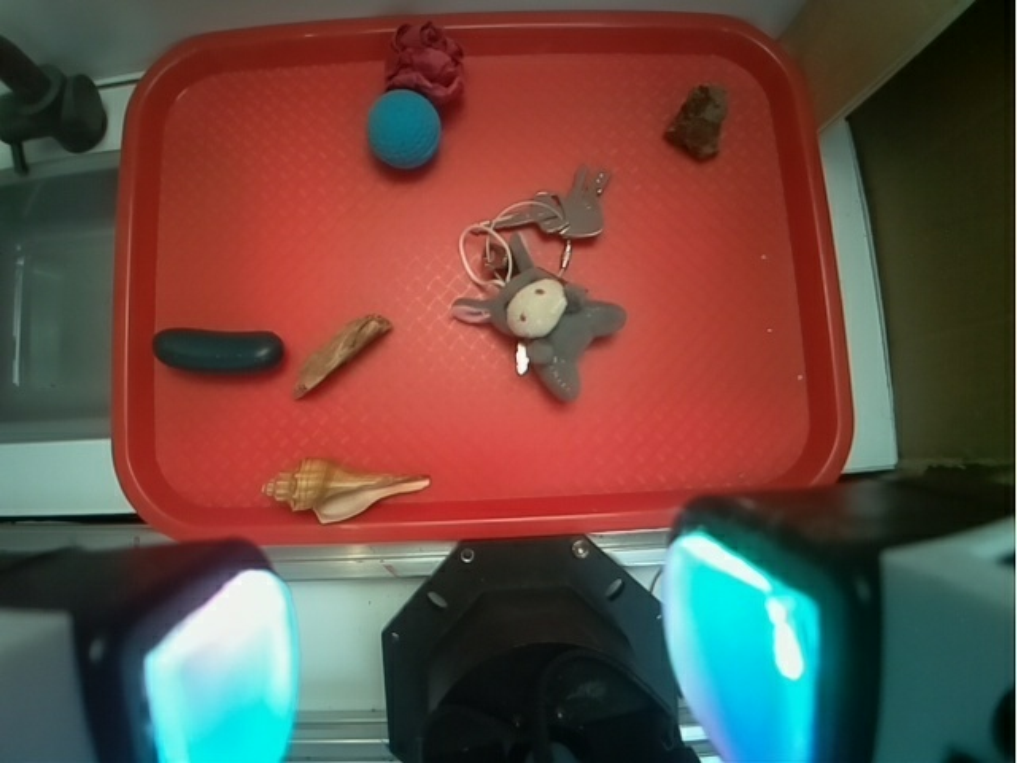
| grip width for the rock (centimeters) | 2.9 |
